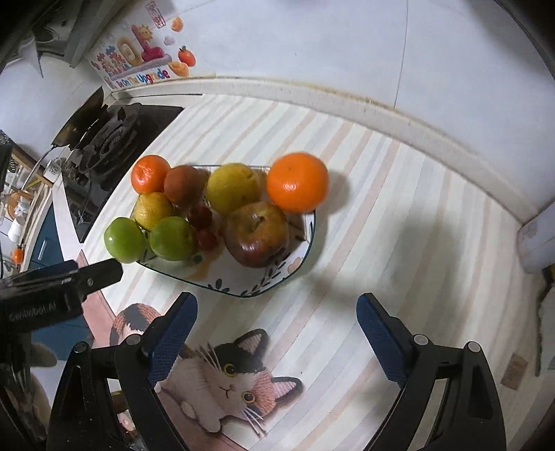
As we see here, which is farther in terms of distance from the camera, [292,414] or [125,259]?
[125,259]

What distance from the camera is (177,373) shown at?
0.21m

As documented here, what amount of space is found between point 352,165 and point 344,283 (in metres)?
0.16

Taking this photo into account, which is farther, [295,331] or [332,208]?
[332,208]

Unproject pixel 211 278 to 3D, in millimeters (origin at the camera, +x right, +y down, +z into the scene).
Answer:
(-72, 47, 229)

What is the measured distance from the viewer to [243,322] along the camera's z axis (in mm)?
223

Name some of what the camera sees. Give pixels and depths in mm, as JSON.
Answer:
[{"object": "striped mat", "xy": [398, 207], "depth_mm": 234}]

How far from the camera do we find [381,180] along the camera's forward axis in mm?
251

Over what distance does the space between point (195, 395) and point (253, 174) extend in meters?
0.28

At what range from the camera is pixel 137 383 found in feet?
0.15

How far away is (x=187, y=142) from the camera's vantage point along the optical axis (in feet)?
1.17

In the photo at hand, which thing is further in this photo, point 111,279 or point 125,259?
point 125,259

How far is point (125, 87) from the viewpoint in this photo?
57.8 cm

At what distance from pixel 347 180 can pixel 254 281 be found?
17.0 centimetres

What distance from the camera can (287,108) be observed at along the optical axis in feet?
1.10

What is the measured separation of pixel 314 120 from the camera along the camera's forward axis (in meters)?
0.31

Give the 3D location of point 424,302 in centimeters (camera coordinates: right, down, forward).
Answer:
(16.6, 7.4, 18.9)

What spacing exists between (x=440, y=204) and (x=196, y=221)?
1.034 feet
